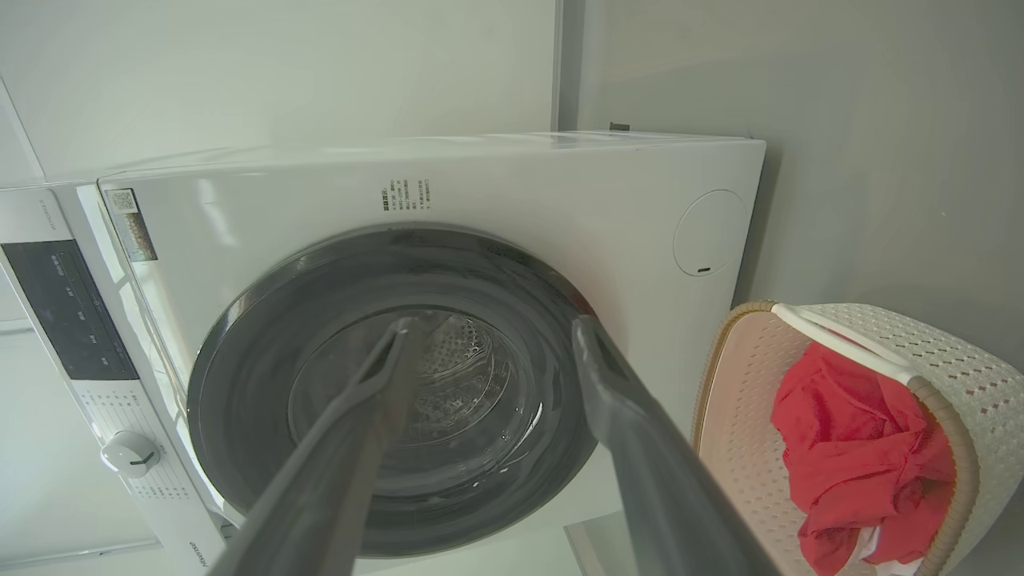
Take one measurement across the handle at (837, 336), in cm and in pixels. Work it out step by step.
Actual size ≈ 11.1 cm
Opposite edges: (775, 305), (914, 375)
Size in the image = √((914 - 775)² + (375 - 305)²) = 156 px
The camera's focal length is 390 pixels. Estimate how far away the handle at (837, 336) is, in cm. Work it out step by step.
Distance = focal length · actual size / size in the image = 390 · 11.1 / 156 = 27.8 cm
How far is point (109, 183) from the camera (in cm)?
34.9
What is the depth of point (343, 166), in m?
0.383
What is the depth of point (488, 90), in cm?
91.4
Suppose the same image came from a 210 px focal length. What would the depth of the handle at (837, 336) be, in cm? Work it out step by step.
Distance = focal length · actual size / size in the image = 210 · 11.1 / 156 = 14.9 cm
